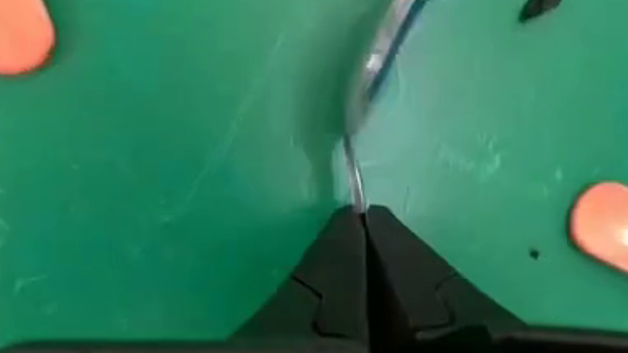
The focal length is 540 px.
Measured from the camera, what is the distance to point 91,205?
10.9 centimetres

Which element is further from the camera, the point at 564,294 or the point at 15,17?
the point at 564,294

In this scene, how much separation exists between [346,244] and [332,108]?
4.1 centimetres

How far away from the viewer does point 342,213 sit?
4.05 inches

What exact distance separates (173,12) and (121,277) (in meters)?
0.057

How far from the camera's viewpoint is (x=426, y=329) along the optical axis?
64 mm

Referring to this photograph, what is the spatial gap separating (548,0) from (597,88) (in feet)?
0.081

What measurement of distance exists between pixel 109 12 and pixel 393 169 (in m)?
0.070

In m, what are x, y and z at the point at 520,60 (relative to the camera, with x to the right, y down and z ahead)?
(0.049, -0.028, 0.127)

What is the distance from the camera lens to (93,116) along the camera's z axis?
0.358 ft

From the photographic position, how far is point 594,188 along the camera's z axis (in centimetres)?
13.0

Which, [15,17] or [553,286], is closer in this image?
[15,17]

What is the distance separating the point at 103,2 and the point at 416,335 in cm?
9.1

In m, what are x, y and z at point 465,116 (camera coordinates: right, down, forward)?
(0.035, -0.014, 0.125)

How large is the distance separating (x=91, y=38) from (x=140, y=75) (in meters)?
0.013

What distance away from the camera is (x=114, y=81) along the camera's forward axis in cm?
11.0

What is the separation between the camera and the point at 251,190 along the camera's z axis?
0.116 metres

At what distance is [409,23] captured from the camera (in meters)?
0.122

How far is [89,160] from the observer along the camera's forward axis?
10.9cm

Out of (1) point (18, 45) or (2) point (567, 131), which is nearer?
(1) point (18, 45)

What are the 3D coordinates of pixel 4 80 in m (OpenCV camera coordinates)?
(-0.064, -0.020, 0.106)
